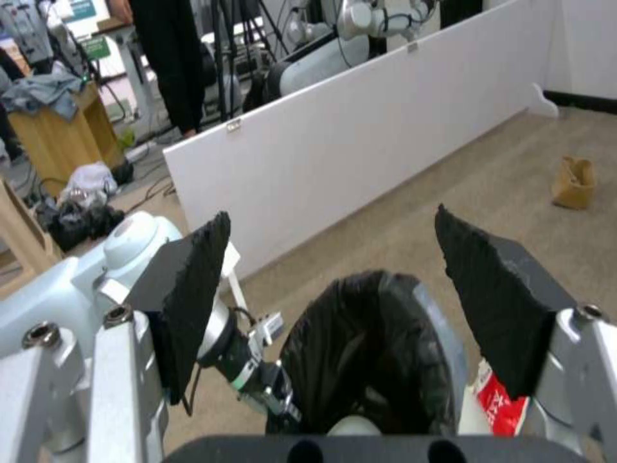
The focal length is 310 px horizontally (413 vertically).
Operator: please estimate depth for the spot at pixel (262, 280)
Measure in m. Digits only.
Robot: 1.102
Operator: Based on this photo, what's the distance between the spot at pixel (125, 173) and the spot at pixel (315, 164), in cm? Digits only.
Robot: 186.5
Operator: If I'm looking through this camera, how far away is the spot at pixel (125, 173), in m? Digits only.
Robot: 2.343
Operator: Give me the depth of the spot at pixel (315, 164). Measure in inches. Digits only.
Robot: 44.0
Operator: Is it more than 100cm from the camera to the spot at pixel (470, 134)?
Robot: yes
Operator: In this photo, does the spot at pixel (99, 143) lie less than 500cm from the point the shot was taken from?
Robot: yes
